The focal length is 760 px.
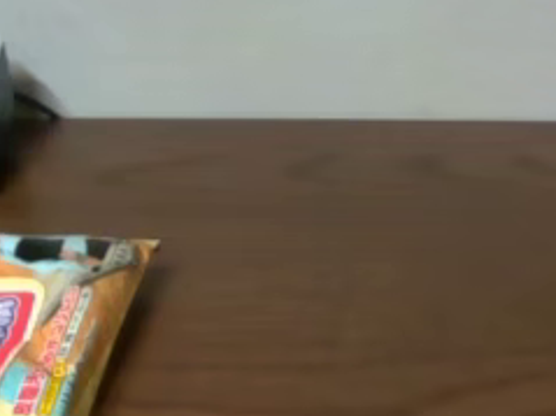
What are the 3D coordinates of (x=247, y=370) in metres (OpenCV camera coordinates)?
(-0.014, 0.076, 0.350)

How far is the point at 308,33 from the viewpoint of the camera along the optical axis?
576 mm

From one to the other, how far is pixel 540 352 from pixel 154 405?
0.601 ft

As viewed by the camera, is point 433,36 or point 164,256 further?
point 433,36

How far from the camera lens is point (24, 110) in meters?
0.614

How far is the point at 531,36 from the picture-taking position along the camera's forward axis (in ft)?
1.876

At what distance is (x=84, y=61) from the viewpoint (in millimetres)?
593

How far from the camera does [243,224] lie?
1.531 ft

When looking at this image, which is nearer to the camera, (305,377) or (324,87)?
(305,377)

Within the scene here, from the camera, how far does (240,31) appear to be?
0.577 metres

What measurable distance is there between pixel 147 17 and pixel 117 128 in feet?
0.292

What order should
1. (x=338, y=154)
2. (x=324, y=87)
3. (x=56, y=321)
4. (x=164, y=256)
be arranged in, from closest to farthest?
1. (x=56, y=321)
2. (x=164, y=256)
3. (x=338, y=154)
4. (x=324, y=87)

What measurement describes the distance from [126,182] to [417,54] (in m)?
0.241

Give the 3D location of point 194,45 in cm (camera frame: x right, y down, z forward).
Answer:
(-6.5, -12.5, 58.4)

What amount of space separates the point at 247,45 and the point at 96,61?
0.392ft

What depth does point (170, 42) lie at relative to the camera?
584 millimetres

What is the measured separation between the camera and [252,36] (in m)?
0.579

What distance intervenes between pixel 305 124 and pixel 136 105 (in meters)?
0.137

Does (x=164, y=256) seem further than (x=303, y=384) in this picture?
Yes

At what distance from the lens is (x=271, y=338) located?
14.59 inches

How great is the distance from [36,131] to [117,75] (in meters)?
0.078

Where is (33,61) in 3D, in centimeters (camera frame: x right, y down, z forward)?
(-19.2, -11.5, 59.3)

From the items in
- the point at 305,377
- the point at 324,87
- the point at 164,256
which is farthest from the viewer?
the point at 324,87
